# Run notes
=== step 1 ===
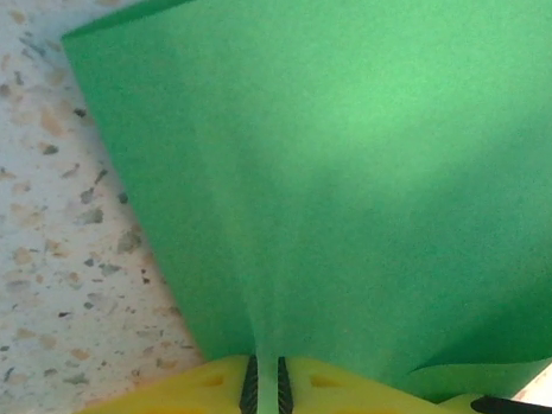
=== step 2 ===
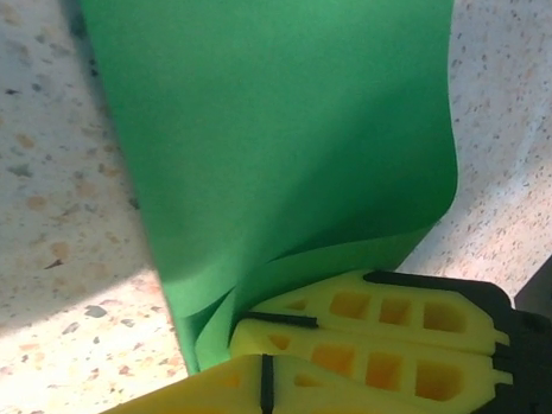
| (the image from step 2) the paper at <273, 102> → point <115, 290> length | 2.1 inches |
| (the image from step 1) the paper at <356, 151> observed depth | 3.2 inches |
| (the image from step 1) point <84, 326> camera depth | 2.8 inches |
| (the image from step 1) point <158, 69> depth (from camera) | 2.4 inches |
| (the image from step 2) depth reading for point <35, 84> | 2.8 inches |
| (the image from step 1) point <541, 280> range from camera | 5.0 inches |
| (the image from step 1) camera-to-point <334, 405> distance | 2.7 inches |
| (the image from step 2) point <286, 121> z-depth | 4.2 inches |
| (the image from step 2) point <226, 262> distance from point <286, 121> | 1.5 inches |
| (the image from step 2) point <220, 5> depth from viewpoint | 3.4 inches |
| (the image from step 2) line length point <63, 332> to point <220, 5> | 2.9 inches |
